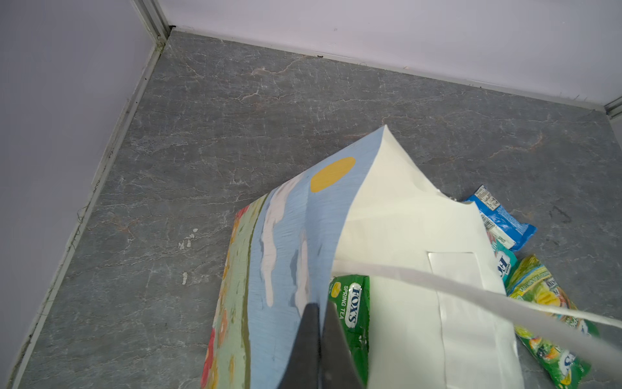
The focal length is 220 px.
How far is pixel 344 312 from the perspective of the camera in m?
0.207

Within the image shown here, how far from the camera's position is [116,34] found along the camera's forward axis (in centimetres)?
41.0

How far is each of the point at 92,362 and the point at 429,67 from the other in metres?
0.798

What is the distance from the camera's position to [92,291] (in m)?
0.312

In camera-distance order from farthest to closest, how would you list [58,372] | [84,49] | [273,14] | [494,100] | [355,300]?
1. [494,100]
2. [273,14]
3. [84,49]
4. [58,372]
5. [355,300]

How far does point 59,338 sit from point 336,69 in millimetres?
630

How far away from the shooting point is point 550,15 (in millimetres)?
428

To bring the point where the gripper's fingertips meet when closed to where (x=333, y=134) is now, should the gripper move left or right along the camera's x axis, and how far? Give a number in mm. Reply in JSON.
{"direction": "right", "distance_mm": 39}

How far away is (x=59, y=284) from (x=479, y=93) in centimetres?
87.0

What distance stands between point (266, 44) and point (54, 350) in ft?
1.974

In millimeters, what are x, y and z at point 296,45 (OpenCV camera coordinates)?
(-41, -323, 516)

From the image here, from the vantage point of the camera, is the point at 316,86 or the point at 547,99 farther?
the point at 547,99

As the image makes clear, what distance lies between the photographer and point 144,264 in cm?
33.1

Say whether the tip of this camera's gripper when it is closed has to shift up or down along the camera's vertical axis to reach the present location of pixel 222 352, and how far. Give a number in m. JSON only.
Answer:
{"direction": "down", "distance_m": 0.067}

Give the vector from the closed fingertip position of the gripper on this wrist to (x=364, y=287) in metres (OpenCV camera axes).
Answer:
(0.051, 0.039, 0.124)

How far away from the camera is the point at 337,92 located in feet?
1.576

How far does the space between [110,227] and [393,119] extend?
546mm

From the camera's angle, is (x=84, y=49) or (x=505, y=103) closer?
(x=84, y=49)

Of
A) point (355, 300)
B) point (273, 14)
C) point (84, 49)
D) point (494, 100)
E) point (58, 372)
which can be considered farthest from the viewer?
point (494, 100)

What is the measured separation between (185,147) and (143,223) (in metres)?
0.138

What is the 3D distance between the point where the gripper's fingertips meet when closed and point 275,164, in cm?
33.4

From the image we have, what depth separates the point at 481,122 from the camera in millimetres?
503

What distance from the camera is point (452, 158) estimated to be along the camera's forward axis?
1.508 feet

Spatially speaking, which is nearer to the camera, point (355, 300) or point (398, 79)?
point (355, 300)

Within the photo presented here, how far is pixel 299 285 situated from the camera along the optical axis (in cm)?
10.2

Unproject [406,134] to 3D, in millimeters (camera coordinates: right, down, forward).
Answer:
(198, -114, 465)

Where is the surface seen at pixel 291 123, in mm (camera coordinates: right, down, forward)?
(-45, -128, 440)
